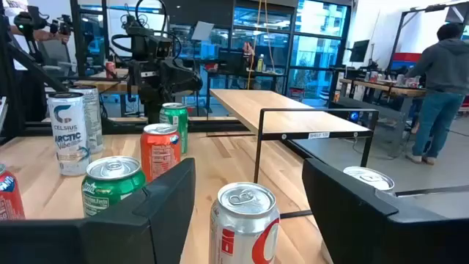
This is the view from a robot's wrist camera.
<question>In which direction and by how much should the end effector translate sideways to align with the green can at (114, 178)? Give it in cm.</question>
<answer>12.8 cm to the left.</answer>
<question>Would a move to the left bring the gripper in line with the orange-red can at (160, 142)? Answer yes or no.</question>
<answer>Yes.</answer>
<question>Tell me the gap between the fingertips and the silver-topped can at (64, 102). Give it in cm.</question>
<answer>Approximately 43.7 cm.</answer>
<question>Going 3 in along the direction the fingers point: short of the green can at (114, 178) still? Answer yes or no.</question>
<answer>Yes.</answer>
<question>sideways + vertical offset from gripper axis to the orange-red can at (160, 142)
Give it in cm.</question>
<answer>12.5 cm to the left, 9.3 cm down.</answer>
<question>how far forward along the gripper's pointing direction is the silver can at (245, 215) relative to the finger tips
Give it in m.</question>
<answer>Approximately 0.062 m.</answer>
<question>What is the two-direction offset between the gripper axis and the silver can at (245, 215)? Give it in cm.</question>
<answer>0.1 cm to the left, 7.8 cm down.</answer>
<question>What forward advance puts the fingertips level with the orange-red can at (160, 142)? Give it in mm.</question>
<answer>Approximately 244 mm.</answer>
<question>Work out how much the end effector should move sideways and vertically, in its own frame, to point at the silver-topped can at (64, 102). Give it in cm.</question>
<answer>30.8 cm to the left, 4.4 cm down.</answer>
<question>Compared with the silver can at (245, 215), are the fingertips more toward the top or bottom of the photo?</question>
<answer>Top.</answer>
